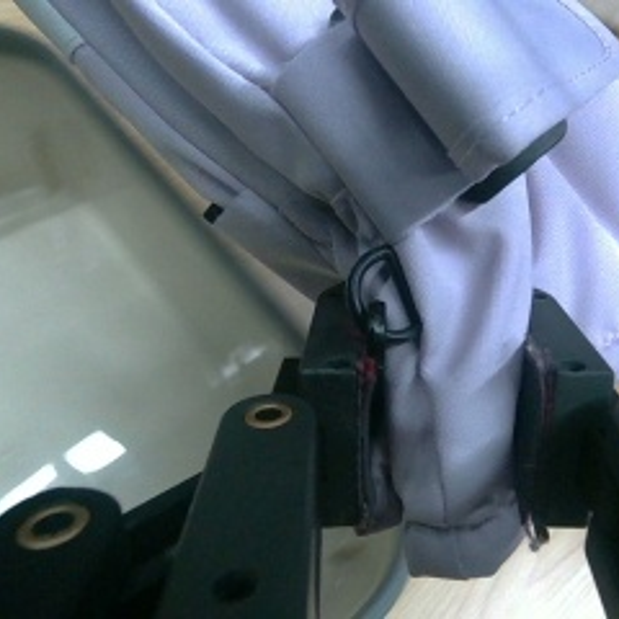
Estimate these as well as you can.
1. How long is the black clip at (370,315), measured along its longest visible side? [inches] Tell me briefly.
Taking its longest dimension, the black clip at (370,315) measures about 0.6 inches.
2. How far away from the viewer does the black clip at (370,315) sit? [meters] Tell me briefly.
Measured from the camera, the black clip at (370,315) is 0.085 meters away.
